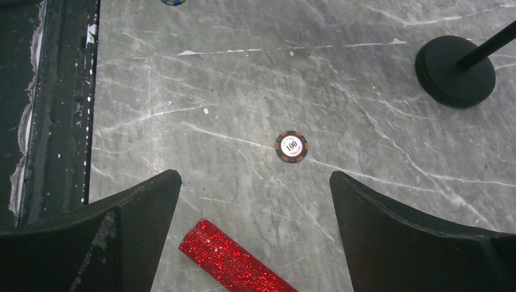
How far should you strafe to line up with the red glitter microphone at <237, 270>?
The lateral shift required before the jaws line up with the red glitter microphone at <237, 270> is 18 millimeters to the left.
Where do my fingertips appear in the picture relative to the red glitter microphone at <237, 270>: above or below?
In the picture, the fingertips are above the red glitter microphone at <237, 270>.
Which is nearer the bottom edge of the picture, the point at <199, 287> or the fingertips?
The point at <199, 287> is closer to the bottom edge than the fingertips.
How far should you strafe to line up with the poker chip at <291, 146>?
The lateral shift required before the jaws line up with the poker chip at <291, 146> is 40 millimeters to the right.
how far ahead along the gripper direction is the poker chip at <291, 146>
The axial distance from the jaws to the poker chip at <291, 146> is 125 millimeters.
